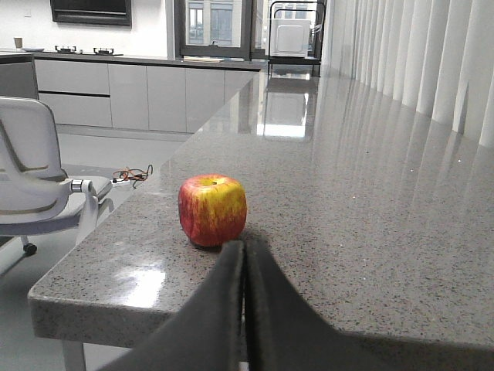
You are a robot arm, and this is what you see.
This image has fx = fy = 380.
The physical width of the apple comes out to 7 cm.
